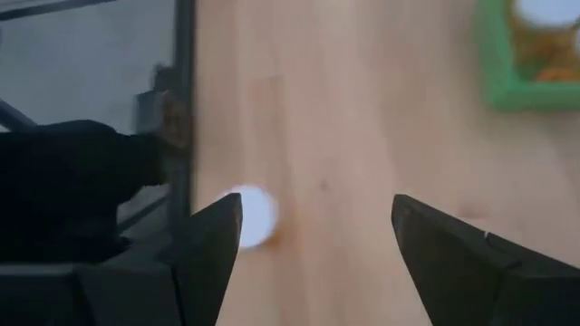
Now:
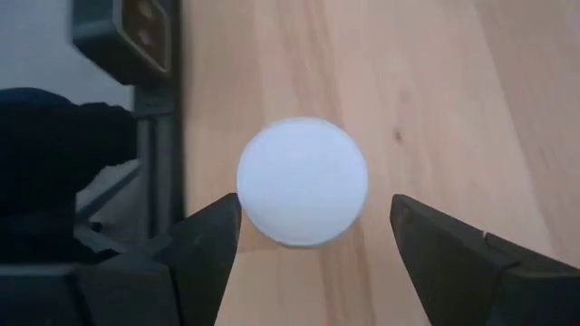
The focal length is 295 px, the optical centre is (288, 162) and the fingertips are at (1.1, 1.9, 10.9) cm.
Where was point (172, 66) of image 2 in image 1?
[188, 141]
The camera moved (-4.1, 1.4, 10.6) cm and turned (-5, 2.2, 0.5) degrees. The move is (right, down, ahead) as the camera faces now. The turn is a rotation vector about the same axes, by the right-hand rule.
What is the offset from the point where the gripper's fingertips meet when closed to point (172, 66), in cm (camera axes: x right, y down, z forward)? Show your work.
In image 1: (188, 141)
Lens distortion: small
Corrected for the turn = (188, 141) rotated by (5, -2.2, -0.5) degrees = (174, 115)
Disparity in y = 115 - 66 = 49 px
Pixels from centre = 115 - 162 = -47 px
Depth = (focal length · move down - pixels from centre · move ahead) / disparity = (295 · 1.4 - (-47) · 10.6) / 49 = (413 - (-498.2)) / 49 = 911.2 / 49 = 18.6 cm
Right of the camera = (x - centre x) · depth / focal length = (172 - 288) · 18.6 / 295 = -7.3 cm
Down from the camera = (y - centre y) · depth / focal length = (66 - 162) · 18.6 / 295 = -6.1 cm
Offset = (right, down, depth) - fingertips = (-7.3, -6.1, 18.6) - (1.1, 1.9, 10.9) = (-8.4, -8.0, 7.7) cm
Between the fingers? no
